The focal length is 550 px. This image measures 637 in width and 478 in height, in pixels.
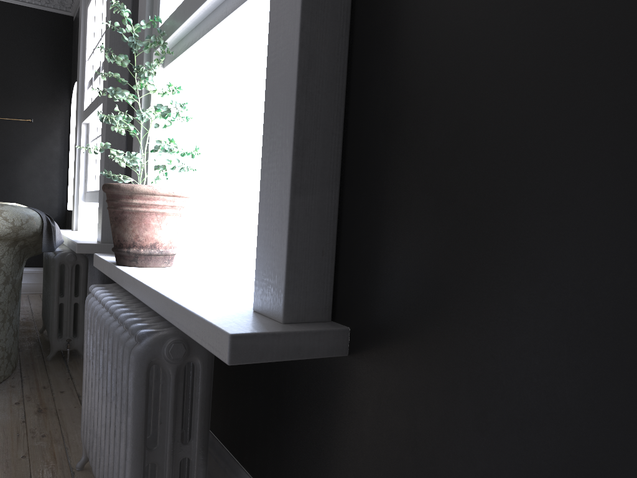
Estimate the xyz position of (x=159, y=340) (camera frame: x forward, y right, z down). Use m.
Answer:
(1.56, -0.45, 0.25)

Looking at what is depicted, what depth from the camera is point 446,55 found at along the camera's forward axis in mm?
1027

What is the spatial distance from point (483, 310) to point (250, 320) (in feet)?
1.90

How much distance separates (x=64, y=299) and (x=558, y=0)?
4.02 metres

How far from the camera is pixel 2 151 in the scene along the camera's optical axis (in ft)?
22.0

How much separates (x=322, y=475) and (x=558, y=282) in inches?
33.1

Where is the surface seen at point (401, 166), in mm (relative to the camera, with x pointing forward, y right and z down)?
(1136, 171, -172)

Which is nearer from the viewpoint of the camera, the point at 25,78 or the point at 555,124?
the point at 555,124

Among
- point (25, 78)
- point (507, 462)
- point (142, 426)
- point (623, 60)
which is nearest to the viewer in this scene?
point (623, 60)

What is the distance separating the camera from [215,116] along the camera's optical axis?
114 inches

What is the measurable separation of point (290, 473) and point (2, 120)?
674cm

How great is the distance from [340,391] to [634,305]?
0.75 metres

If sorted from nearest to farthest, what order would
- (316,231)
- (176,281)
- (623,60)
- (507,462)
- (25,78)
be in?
(623,60), (507,462), (316,231), (176,281), (25,78)

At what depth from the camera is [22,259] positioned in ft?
12.1

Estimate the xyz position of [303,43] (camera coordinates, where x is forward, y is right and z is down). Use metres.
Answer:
(1.25, -0.03, -0.47)

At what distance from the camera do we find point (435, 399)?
1030 millimetres

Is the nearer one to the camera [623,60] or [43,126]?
[623,60]

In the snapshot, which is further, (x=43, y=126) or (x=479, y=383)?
(x=43, y=126)

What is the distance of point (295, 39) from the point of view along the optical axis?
1264 millimetres

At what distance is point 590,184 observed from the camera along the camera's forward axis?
2.53 ft

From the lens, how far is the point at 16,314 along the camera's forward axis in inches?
145

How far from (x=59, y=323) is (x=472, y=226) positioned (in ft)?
13.8

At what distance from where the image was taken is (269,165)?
1.37m
